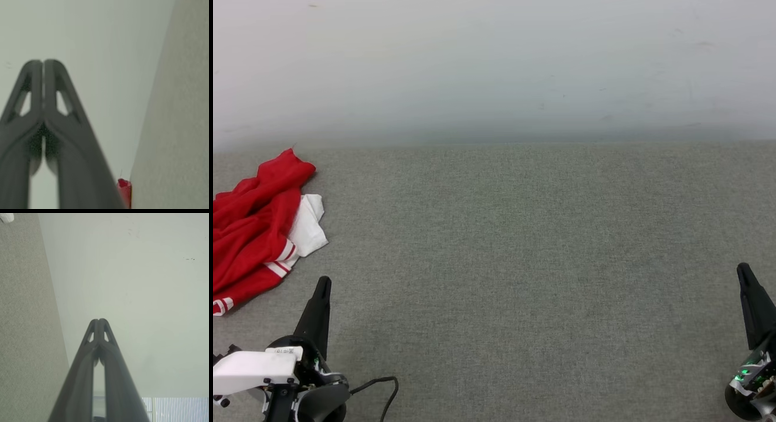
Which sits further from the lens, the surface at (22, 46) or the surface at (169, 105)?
The surface at (22, 46) is farther.

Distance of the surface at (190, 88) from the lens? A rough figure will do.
14 in, roughly.

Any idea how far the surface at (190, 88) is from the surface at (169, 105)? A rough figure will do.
Best guess: 3 in.

